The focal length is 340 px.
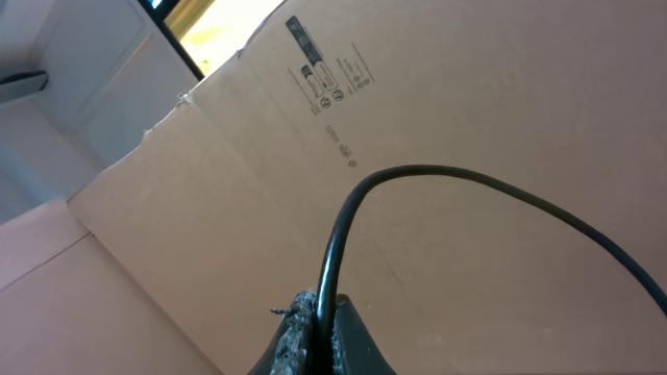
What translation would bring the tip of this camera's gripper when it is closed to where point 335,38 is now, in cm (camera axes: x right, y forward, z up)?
(0.6, 32.6, 21.9)

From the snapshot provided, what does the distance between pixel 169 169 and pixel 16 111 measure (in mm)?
3359

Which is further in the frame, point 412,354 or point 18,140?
point 18,140

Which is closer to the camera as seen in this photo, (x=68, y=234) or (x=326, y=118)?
(x=326, y=118)

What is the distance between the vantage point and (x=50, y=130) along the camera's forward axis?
3.06m

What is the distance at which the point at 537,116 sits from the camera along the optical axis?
393mm

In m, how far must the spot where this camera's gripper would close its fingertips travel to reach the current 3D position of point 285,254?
0.61

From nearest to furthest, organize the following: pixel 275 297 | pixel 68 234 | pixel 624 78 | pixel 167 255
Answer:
pixel 624 78 < pixel 275 297 < pixel 167 255 < pixel 68 234

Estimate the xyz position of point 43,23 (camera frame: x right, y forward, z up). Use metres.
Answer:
(-2.122, 2.478, 1.199)

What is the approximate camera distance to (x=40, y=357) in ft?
2.85

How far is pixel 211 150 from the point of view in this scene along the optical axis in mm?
608

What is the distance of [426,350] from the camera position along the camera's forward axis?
2.262 feet

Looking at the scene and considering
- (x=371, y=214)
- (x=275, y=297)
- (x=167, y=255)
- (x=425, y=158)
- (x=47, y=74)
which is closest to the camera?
(x=425, y=158)

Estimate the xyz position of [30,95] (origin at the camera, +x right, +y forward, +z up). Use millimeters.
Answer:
(-2652, 2964, 800)

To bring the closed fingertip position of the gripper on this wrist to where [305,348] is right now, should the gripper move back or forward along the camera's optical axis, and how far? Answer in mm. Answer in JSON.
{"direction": "back", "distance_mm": 31}

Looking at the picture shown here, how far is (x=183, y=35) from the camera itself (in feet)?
7.66

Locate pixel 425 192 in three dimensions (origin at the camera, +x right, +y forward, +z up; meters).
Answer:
(0.142, 0.504, -0.010)

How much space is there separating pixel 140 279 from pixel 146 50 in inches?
75.79

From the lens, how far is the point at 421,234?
0.55 m

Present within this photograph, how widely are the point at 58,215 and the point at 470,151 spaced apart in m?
1.13

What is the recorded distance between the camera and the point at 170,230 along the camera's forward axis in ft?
2.63

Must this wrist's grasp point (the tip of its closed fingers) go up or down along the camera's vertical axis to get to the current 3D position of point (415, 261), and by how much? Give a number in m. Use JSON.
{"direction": "down", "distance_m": 0.097}

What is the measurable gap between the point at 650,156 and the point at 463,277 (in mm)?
298

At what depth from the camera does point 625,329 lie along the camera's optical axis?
1.645 ft

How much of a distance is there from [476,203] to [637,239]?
0.20 metres

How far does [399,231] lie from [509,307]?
0.22 metres

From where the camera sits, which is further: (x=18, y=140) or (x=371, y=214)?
(x=18, y=140)
